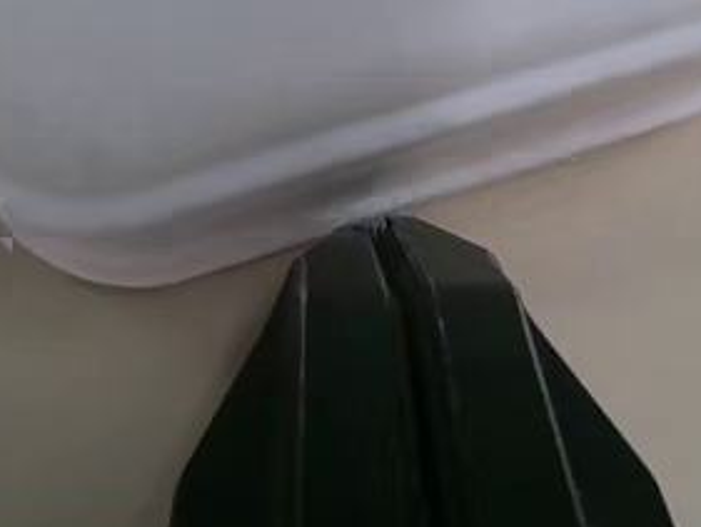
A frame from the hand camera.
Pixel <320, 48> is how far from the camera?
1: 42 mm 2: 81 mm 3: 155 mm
2
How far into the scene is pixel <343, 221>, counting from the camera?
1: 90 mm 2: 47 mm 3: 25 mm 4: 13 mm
1
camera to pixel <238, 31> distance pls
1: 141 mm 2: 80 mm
2
